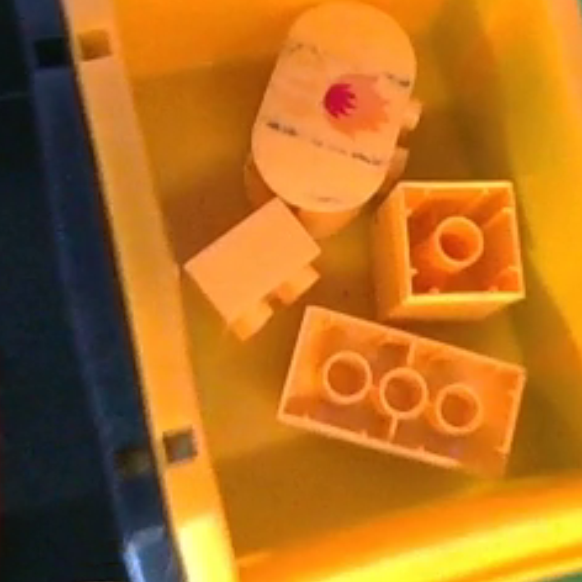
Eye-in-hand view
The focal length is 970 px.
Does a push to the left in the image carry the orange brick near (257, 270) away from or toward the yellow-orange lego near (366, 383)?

away from

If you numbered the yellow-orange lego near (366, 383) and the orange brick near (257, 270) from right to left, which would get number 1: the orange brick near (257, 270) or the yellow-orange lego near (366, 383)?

the yellow-orange lego

